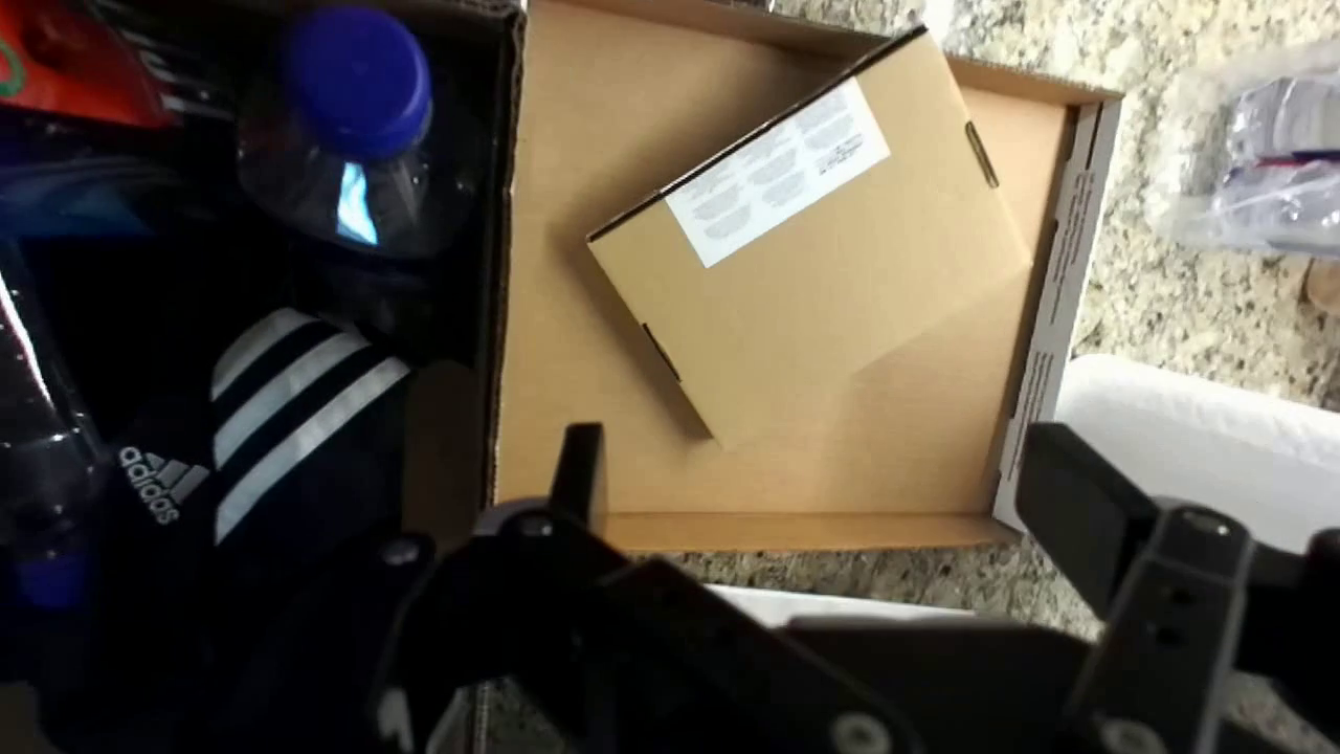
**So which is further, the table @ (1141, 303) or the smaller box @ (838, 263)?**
the table

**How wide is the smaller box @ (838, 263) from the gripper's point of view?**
8.7 in

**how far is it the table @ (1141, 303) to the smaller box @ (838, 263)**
12.1 in

